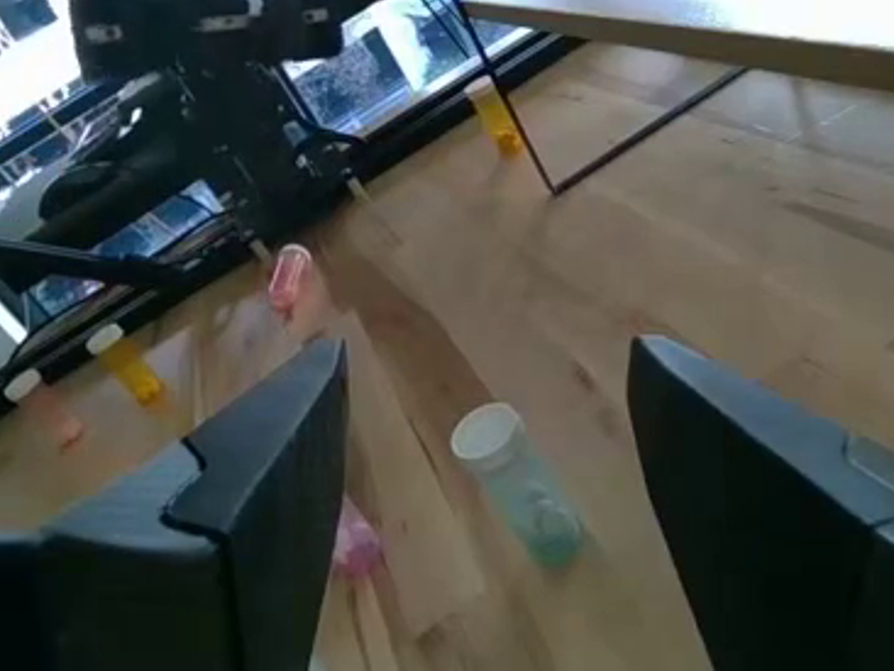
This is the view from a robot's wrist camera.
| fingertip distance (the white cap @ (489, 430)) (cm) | 18.4 |
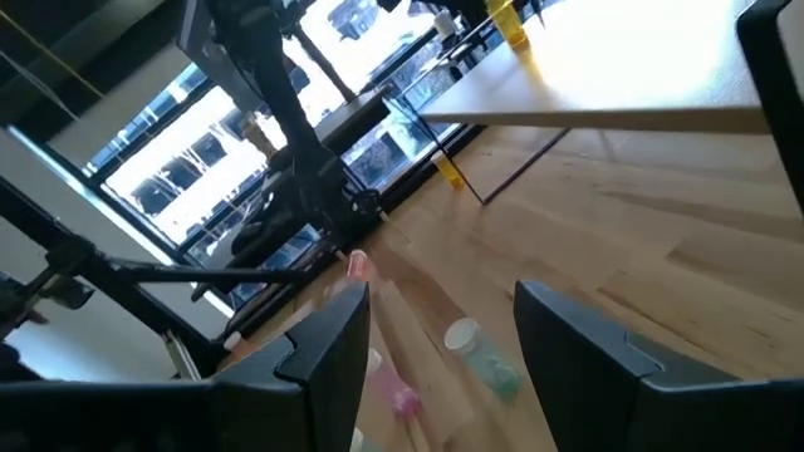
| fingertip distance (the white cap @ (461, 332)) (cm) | 18.8 |
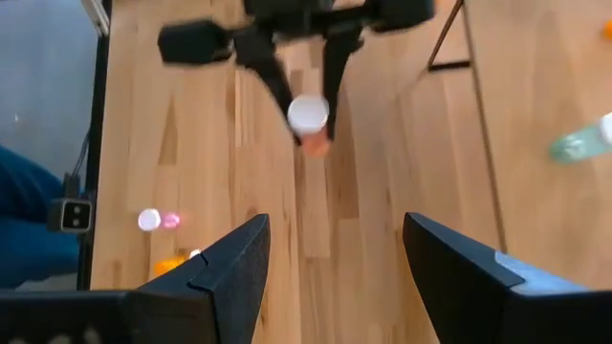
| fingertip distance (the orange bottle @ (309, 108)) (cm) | 11.7 |
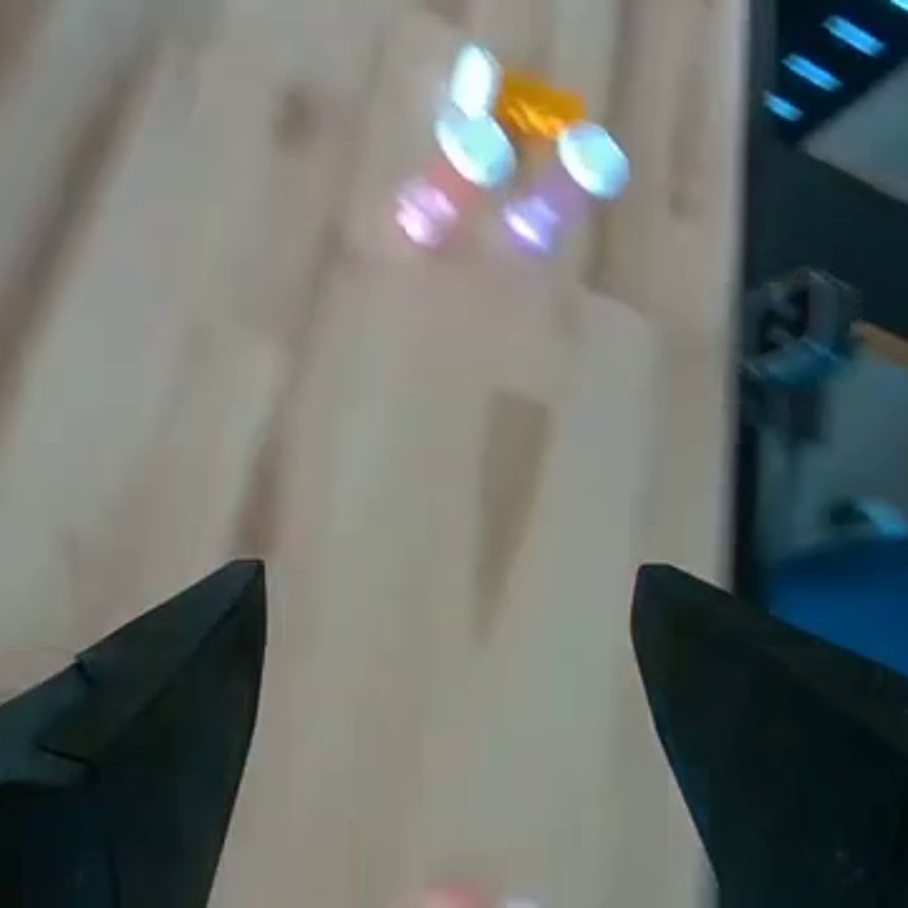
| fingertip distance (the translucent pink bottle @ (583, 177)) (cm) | 28.7 |
